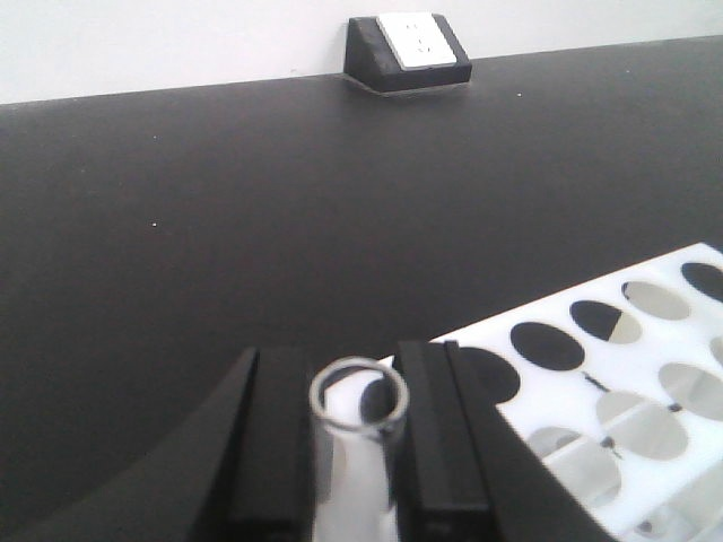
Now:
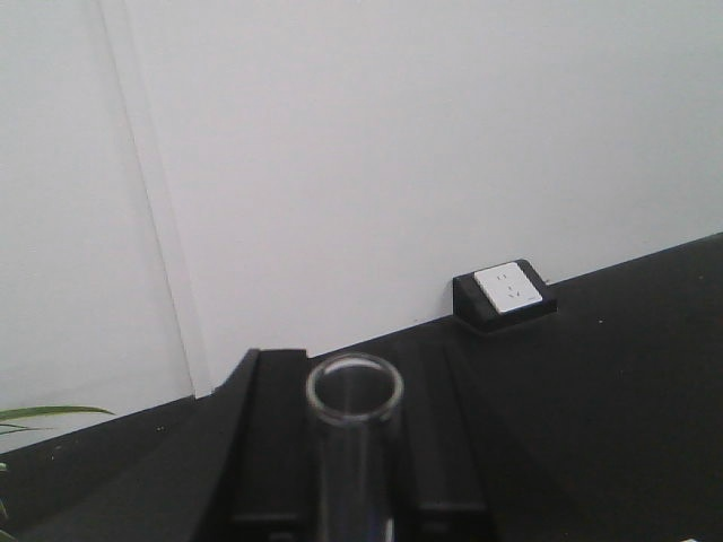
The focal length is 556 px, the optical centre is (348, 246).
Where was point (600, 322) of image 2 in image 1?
[520, 95]
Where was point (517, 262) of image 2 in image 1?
[433, 16]
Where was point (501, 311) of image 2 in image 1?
[405, 66]
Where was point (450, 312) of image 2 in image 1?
[339, 67]
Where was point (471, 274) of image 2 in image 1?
[373, 18]
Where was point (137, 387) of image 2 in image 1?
out of view
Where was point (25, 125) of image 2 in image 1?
out of view
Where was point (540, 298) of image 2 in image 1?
[454, 60]
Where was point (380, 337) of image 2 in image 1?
[243, 82]
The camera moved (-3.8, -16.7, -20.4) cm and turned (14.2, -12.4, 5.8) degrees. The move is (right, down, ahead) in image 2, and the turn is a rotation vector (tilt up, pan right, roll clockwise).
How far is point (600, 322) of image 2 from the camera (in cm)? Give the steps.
Same point in image 1: (520, 95)
Lens distortion: small
With the camera's turn undone = (520, 95) rotated by (-14.2, 12.4, -5.8) degrees = (643, 206)
Shift in y = 206 − 322 = -116 px
Pixels from centre = 206 − 246 = -40 px
Depth = (focal length × move down − pixels from centre × move ahead) ÷ shift = (556 × (-16.7) − (-40) × (-20.4)) ÷ (-116) = (-9285.2 − 816) ÷ (-116) = -10101.2 ÷ (-116) = 87.1 cm
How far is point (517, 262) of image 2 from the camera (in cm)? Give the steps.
Same point in image 1: (433, 16)
Lens distortion: small
With the camera's turn undone = (433, 16) rotated by (-14.2, 12.4, -5.8) degrees = (535, 145)
Shift in y = 145 − 262 = -117 px
Pixels from centre = 145 − 246 = -101 px
Depth = (focal length × move down − pixels from centre × move ahead) ÷ shift = (556 × (-16.7) − (-101) × (-20.4)) ÷ (-117) = (-9285.2 − 2060.4) ÷ (-117) = -11345.6 ÷ (-117) = 97.0 cm
